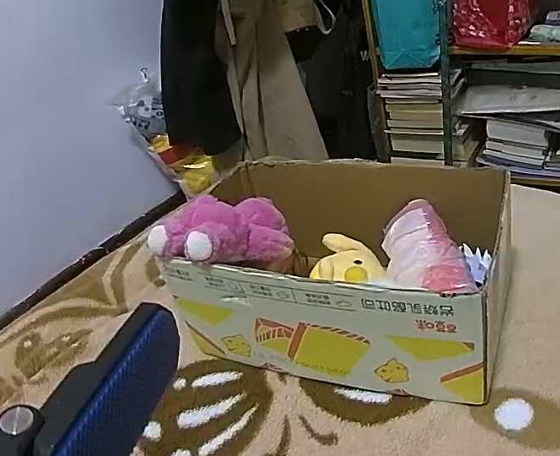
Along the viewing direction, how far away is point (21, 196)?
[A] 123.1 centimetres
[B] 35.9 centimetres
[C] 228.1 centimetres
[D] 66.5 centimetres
A
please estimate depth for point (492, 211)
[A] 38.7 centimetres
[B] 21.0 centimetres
A
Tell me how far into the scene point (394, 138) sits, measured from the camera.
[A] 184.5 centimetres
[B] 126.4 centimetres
B
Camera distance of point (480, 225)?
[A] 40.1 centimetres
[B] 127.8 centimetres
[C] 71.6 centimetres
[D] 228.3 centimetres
A
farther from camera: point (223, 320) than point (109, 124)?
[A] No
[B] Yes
A
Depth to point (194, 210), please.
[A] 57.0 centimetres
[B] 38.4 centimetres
B
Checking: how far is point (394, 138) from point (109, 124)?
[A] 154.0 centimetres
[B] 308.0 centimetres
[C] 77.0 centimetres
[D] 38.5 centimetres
C
